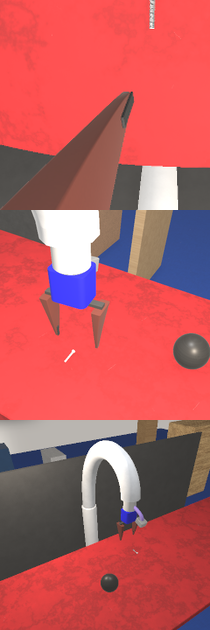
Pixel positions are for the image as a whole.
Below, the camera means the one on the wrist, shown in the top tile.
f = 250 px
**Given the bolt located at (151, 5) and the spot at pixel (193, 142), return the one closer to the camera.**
the bolt located at (151, 5)

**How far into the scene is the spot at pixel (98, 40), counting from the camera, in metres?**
~0.195 m

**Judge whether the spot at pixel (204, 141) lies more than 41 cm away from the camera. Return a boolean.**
false

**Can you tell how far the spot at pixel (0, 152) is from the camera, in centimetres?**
~81.5 cm

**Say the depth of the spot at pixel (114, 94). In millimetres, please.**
~216 mm

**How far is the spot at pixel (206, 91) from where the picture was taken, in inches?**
~7.6 in

